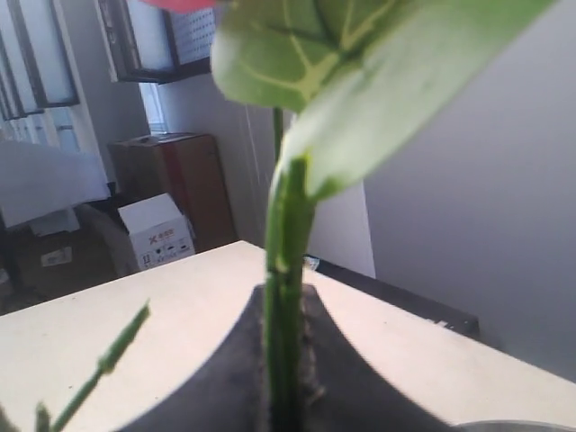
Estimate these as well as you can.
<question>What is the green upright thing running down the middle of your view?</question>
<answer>A plant stem</answer>
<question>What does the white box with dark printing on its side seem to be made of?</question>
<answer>Cardboard</answer>
<question>What's the distance from my viewpoint to the white cardboard box at (157, 230)?</question>
<answer>166.5 centimetres</answer>
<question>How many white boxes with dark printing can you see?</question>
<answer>One</answer>
<question>Point (161, 418) — depth?</question>
<answer>6.1 centimetres</answer>
